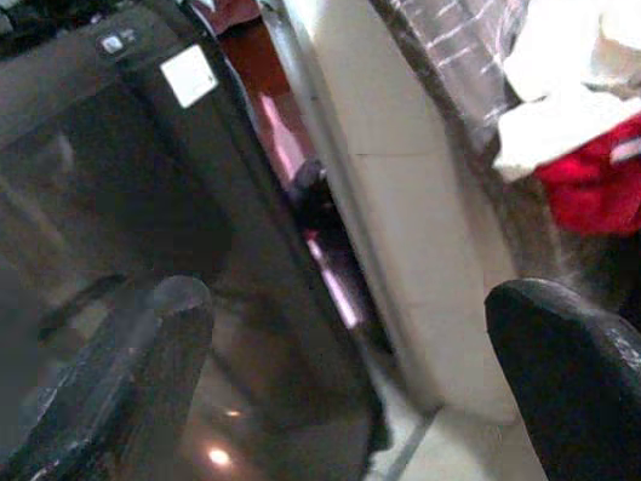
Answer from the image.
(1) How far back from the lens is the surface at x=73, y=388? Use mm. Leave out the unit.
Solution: 63
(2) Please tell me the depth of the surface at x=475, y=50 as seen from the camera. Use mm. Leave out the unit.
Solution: 344
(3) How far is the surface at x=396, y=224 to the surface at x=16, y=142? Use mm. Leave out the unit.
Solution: 458
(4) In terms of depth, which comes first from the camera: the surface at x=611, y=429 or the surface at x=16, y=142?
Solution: surface at x=611, y=429
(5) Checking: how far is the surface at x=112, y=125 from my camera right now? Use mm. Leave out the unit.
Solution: 450
